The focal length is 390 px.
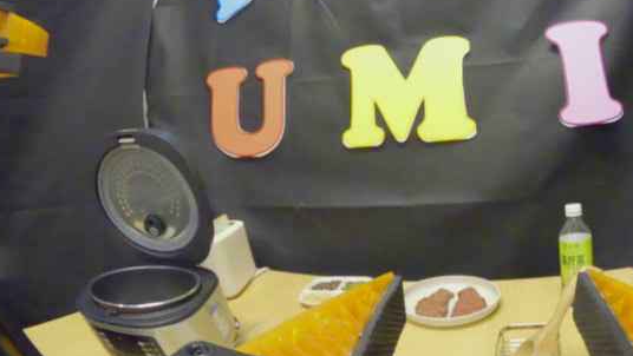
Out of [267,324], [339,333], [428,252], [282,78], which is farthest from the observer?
[282,78]

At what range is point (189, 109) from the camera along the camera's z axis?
1.253 metres

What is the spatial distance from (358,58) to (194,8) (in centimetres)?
73.0

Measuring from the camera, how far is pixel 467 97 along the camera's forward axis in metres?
0.884

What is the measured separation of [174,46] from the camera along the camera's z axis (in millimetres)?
1285

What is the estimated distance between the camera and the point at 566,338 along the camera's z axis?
460 millimetres

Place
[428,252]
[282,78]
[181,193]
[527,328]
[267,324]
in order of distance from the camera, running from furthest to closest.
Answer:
[282,78] → [428,252] → [267,324] → [181,193] → [527,328]

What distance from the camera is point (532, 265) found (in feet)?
2.721

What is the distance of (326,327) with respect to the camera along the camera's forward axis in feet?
0.406

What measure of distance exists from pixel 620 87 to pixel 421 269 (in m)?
0.752

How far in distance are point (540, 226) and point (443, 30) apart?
649 mm

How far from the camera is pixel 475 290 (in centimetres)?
70.8

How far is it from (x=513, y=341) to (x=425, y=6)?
0.942 metres

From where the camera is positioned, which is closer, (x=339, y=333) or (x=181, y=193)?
(x=339, y=333)

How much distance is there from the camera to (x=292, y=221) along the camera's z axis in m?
1.110

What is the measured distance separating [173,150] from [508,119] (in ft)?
2.478

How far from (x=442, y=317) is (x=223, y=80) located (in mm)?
995

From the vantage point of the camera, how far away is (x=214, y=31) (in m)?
1.211

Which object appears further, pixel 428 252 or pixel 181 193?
pixel 428 252

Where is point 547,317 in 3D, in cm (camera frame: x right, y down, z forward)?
(37.3, 30.2, 54.3)

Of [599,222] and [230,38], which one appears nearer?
[599,222]

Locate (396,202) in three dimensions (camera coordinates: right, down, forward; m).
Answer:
(0.206, 0.072, 0.977)

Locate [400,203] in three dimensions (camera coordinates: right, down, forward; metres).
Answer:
(0.217, 0.075, 0.972)
